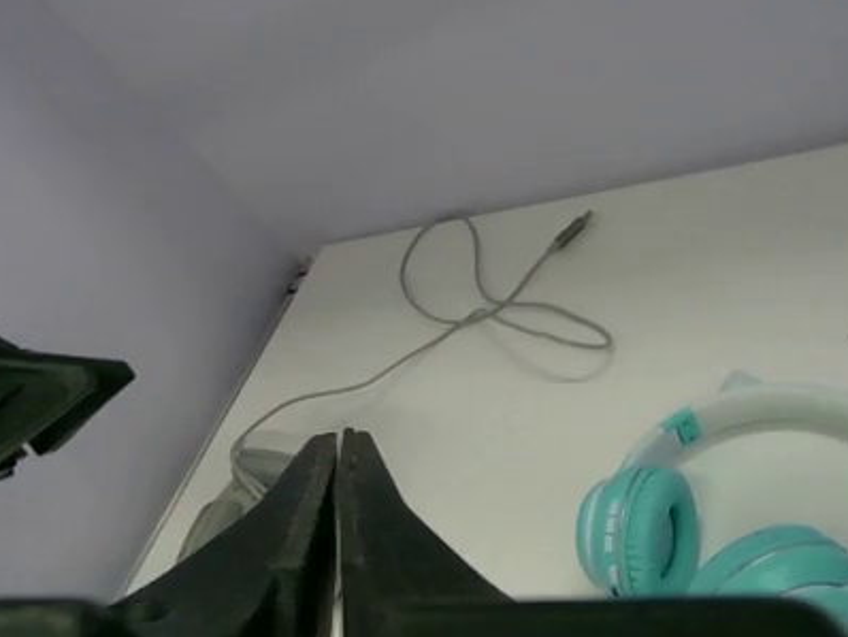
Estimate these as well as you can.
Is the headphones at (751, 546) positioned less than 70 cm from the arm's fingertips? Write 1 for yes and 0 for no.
1
